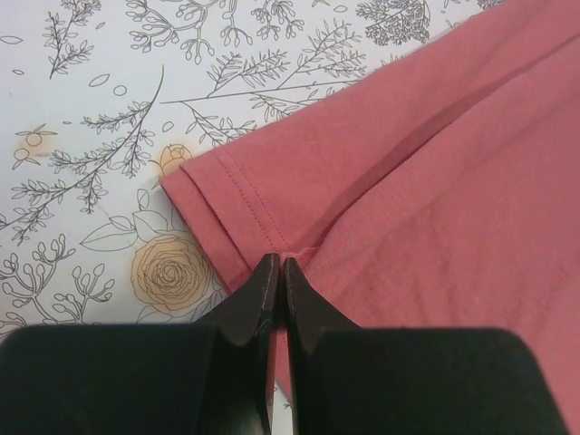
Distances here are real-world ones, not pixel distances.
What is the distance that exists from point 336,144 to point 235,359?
16.5 cm

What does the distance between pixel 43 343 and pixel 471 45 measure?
27.5 centimetres

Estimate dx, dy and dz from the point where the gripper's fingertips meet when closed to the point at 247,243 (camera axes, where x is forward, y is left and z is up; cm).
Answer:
(2.1, 1.5, 0.7)

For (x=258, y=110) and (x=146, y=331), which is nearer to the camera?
(x=146, y=331)

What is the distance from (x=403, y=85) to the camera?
210mm

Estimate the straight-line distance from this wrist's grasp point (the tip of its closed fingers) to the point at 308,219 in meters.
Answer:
0.041

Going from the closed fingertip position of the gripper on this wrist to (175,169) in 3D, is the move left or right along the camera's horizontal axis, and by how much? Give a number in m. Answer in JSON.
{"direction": "left", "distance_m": 0.054}

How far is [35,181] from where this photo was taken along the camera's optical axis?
0.553 feet

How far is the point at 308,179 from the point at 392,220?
5.1cm

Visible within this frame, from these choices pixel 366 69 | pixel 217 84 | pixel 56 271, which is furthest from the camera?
pixel 366 69

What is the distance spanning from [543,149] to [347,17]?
0.157m

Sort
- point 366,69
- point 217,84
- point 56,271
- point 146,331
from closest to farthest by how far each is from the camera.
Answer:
1. point 146,331
2. point 56,271
3. point 217,84
4. point 366,69

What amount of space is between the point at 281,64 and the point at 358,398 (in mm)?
207

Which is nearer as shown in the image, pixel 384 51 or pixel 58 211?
pixel 58 211

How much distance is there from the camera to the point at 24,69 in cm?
17.5

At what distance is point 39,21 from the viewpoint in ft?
0.594

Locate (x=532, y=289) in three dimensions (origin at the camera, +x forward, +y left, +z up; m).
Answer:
(0.217, -0.154, -0.042)

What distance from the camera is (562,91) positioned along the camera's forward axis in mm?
238

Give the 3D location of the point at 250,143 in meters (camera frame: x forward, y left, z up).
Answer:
(0.182, 0.017, 0.040)

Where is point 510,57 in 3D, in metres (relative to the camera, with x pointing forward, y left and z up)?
(0.236, -0.153, 0.110)

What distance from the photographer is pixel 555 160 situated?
0.776 feet

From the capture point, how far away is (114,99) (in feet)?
0.599

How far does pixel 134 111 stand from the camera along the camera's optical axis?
0.604 ft

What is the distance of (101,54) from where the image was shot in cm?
18.5

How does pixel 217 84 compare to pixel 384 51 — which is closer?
pixel 217 84

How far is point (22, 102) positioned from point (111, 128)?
0.142 ft

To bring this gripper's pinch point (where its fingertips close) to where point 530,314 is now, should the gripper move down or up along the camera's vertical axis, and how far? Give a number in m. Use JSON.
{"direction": "down", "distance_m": 0.039}
